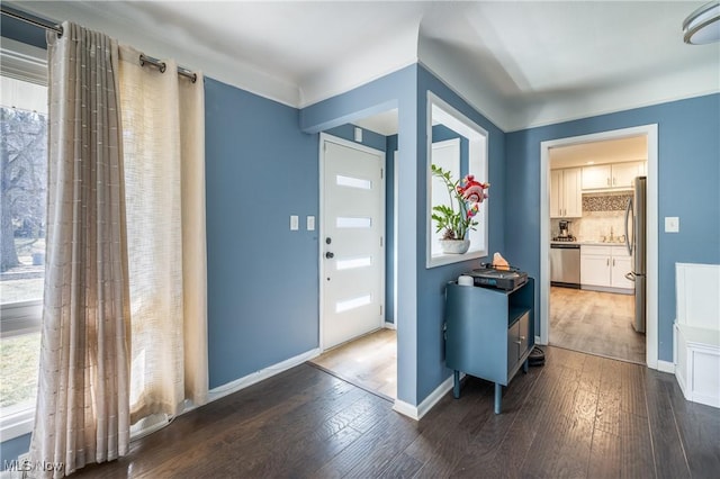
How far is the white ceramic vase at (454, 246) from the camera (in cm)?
250.2
